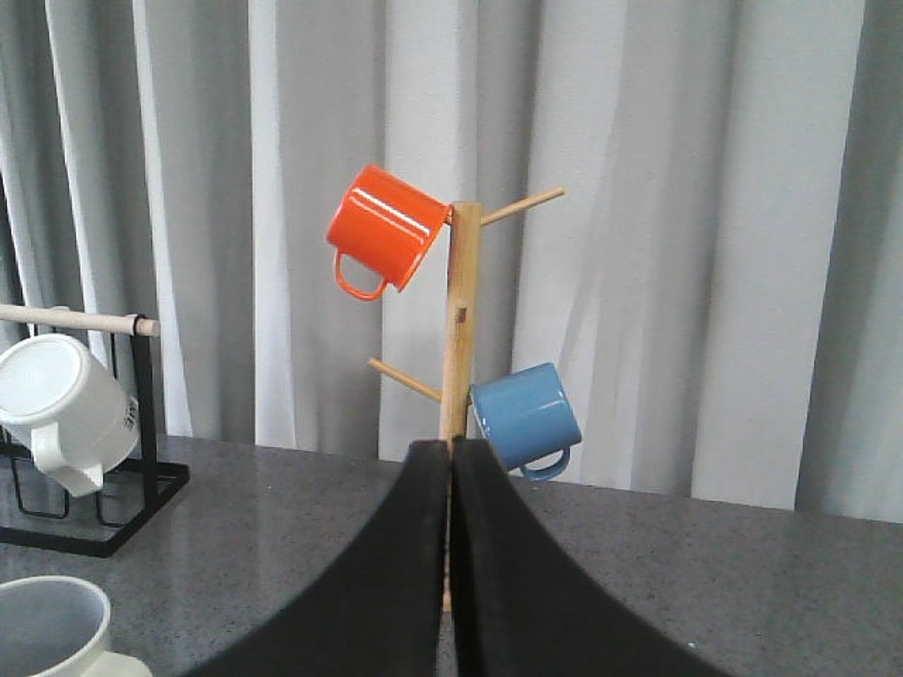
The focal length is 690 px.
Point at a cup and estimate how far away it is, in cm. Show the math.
Location: (387, 222)
Opposite edges: (335, 214), (419, 261)
Size in pixels = sqrt((419 - 335)^2 + (261 - 214)^2) = 96 px
Physical size ≈ 6.7 cm
Depth = focal length * physical size / size in pixels = 690 * 6.7 / 96 = 48.2 cm
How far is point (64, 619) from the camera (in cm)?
38.5
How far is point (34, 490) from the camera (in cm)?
61.8
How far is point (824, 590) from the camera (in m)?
0.559
